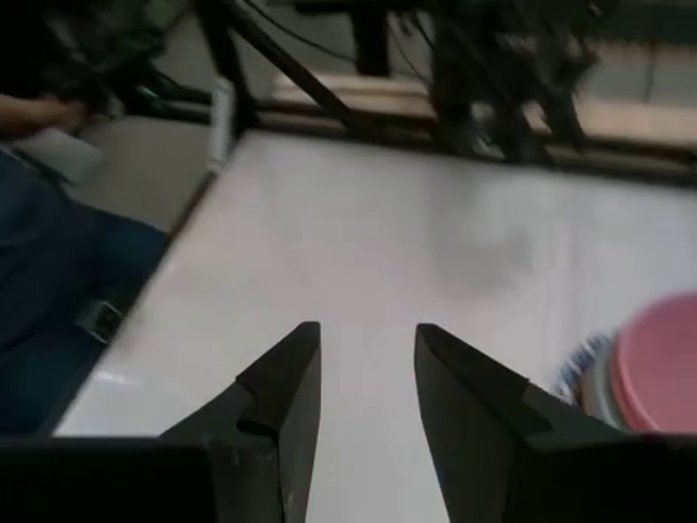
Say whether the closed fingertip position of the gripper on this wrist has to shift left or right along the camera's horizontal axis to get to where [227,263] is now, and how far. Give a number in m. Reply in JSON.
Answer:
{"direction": "left", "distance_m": 0.180}

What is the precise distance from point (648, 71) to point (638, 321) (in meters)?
1.912

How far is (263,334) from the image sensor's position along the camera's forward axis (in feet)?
1.981

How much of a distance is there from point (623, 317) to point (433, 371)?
572mm

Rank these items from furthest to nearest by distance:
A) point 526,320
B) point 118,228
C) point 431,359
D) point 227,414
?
point 118,228 → point 526,320 → point 431,359 → point 227,414

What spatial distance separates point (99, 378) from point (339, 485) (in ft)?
1.104

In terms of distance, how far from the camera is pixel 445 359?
3.34 inches

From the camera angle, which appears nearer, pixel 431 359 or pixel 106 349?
pixel 431 359

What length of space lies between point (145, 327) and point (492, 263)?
47.3cm

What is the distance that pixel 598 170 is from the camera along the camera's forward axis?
0.700 meters

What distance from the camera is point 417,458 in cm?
49.9

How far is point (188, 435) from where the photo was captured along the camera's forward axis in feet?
0.190

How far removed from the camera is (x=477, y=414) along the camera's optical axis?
0.236 ft

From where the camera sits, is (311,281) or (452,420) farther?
(311,281)

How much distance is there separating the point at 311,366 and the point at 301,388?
0.011 metres

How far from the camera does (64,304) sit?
75.0cm

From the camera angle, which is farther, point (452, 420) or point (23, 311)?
point (23, 311)

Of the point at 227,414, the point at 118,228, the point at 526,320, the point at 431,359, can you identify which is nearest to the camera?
the point at 227,414

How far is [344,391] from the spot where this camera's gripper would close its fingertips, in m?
0.460

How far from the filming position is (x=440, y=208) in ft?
2.307

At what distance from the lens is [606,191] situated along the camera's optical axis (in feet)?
2.271

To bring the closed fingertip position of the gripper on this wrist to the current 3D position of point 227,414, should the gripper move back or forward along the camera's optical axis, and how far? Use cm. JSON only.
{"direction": "back", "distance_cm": 4.6}

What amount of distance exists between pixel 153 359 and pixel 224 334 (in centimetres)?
9.7

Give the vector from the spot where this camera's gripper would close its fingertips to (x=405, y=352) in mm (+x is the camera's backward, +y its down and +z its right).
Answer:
(-464, 90, 64)

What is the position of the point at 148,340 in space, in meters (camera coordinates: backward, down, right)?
(-0.615, 0.106, -0.267)

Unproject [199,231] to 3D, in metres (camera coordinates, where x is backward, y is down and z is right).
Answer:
(-0.722, -0.046, -0.231)

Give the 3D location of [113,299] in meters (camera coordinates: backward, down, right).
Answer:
(-0.672, 0.057, -0.344)
